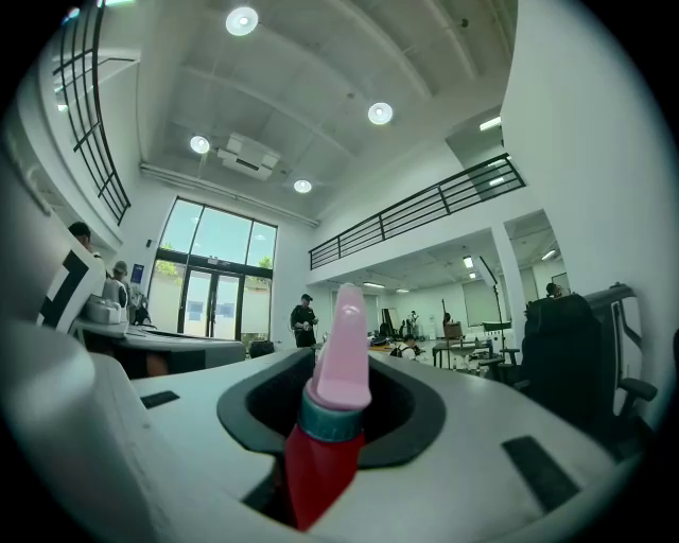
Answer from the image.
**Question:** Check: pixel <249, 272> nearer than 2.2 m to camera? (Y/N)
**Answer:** N.

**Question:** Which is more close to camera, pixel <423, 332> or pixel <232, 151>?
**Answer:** Pixel <232, 151> is closer to the camera.

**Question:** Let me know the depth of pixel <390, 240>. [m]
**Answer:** The camera is 3.16 m from pixel <390, 240>.

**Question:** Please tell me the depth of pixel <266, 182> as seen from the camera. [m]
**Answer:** It's 4.67 m away.

